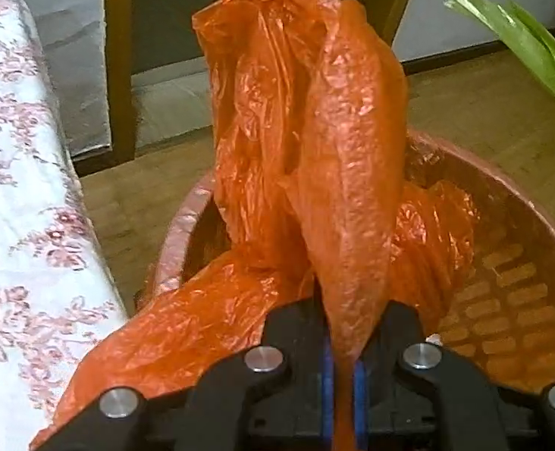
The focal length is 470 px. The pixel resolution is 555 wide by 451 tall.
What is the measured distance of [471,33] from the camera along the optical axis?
189.3 centimetres

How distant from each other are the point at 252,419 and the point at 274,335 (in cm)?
2.1

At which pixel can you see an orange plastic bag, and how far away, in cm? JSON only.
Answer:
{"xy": [311, 129], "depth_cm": 9.9}

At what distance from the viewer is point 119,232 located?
1134 millimetres

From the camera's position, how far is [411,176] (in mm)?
337

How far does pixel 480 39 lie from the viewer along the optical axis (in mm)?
1977

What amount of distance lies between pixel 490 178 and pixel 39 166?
1.000ft

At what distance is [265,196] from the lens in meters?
0.121

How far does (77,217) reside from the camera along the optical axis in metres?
0.230

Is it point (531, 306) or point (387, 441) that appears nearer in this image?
point (387, 441)

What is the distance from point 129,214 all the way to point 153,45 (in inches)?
22.35

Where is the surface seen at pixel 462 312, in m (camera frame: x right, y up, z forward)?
(0.159, -0.081, 0.383)

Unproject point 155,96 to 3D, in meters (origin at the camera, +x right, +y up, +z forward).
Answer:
(-0.406, 0.408, 1.450)

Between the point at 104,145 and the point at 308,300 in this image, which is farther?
the point at 104,145

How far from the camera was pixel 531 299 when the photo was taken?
312mm

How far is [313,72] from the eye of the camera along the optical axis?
10.8cm

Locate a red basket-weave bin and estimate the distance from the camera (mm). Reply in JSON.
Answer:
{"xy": [533, 273], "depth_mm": 310}

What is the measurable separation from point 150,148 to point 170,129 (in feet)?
0.312
